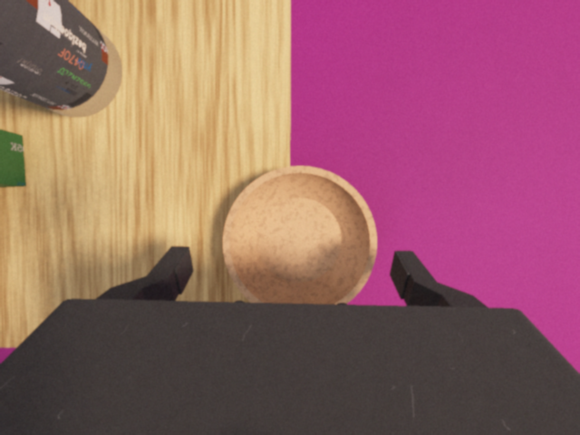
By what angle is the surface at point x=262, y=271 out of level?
46°
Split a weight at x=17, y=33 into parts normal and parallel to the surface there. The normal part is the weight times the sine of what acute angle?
0°
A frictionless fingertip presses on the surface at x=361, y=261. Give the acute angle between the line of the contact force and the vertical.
60°
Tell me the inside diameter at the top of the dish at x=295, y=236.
84 millimetres
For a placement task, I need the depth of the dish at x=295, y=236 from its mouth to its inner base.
19 millimetres
